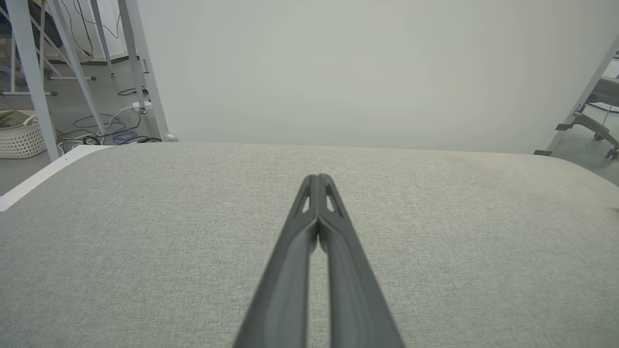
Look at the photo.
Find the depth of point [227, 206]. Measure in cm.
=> ~29.8 centimetres
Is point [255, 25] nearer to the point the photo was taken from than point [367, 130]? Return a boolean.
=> true
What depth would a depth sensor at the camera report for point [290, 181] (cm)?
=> ~34.7 centimetres
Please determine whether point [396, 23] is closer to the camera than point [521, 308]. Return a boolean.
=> false
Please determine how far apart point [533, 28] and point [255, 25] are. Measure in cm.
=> ~65.9 centimetres
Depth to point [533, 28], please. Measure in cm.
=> ~52.9 centimetres
